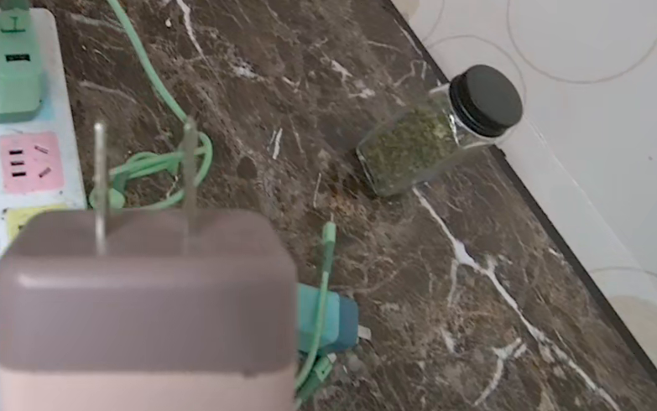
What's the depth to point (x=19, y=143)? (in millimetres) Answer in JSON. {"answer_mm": 282}
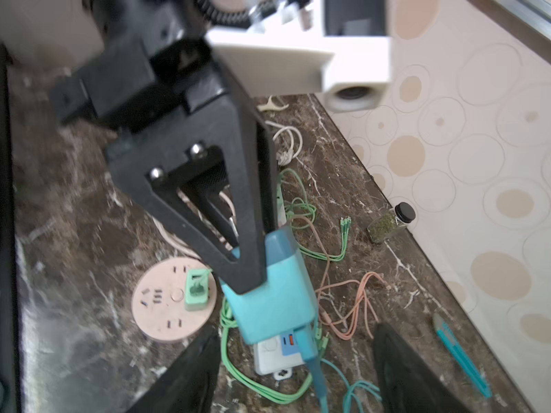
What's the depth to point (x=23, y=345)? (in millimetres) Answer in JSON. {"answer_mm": 284}
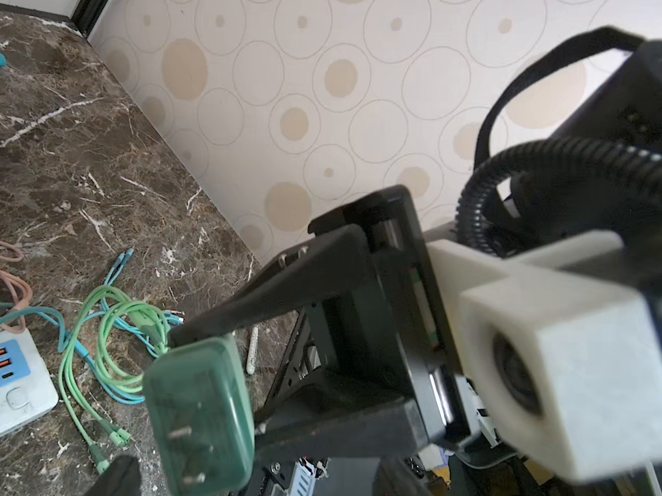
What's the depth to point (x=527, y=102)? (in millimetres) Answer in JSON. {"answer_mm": 670}
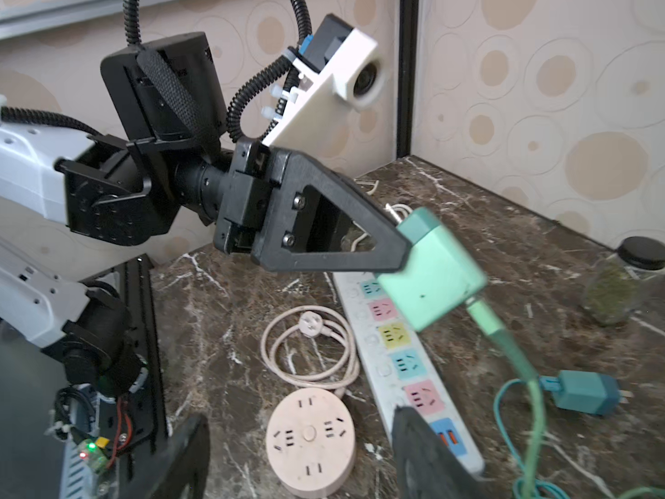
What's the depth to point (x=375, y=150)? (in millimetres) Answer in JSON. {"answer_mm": 876}
